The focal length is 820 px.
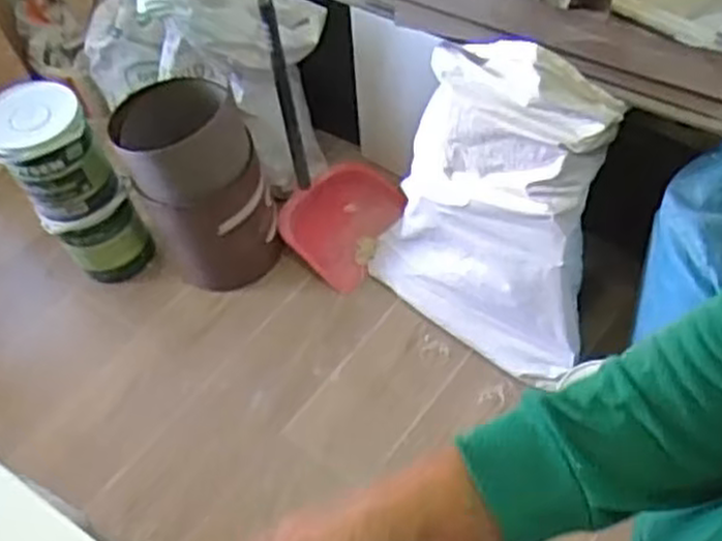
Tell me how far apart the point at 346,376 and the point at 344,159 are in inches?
22.41

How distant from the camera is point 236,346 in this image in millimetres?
1755

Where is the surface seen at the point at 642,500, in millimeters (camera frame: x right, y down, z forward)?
(145, 118, 405)

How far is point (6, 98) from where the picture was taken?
65.55 inches

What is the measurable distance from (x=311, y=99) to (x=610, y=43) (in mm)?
767

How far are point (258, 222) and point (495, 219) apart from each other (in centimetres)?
62.0

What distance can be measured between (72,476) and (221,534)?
0.939 feet

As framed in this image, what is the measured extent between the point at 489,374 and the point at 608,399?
1270 mm

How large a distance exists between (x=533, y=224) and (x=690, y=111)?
12.12 inches

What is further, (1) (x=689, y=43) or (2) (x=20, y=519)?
(1) (x=689, y=43)

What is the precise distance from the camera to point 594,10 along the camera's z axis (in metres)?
1.519

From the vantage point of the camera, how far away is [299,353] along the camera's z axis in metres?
1.753

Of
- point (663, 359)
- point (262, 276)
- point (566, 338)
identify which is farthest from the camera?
point (262, 276)

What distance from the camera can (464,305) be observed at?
1.606 metres

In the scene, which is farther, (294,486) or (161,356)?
(161,356)

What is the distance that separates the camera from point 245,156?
1.652 metres

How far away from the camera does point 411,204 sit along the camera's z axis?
1550 millimetres

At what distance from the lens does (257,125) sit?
5.823ft

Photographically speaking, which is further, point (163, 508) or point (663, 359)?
point (163, 508)

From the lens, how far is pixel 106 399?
182.1cm

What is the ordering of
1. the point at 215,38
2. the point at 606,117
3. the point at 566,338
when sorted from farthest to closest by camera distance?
1. the point at 215,38
2. the point at 566,338
3. the point at 606,117

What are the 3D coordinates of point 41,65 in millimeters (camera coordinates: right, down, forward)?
(-786, -513, 2200)

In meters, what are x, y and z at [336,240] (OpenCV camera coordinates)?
(-0.051, -0.069, 1.911)
